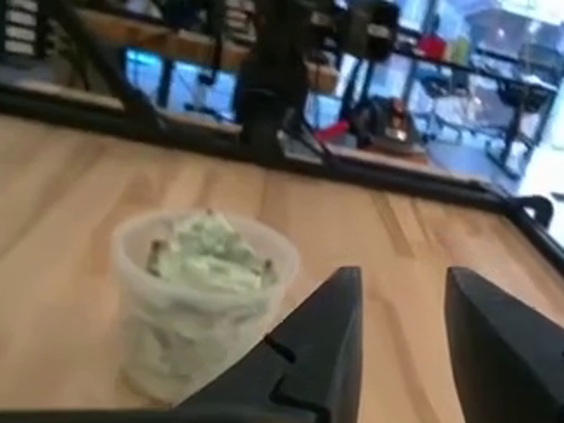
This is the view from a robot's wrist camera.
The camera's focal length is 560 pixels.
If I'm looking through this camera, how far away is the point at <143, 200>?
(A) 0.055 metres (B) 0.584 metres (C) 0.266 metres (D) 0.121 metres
(B)
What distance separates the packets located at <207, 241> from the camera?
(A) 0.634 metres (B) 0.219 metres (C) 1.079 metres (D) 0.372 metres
(D)
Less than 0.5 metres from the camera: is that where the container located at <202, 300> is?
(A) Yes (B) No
(A)
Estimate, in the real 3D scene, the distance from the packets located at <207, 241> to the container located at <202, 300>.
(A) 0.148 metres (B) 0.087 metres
(B)
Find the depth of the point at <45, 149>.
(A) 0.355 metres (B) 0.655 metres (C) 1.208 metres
(B)
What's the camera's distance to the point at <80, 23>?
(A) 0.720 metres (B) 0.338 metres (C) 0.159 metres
(A)
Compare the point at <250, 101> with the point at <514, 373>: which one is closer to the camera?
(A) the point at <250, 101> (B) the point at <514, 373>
(B)
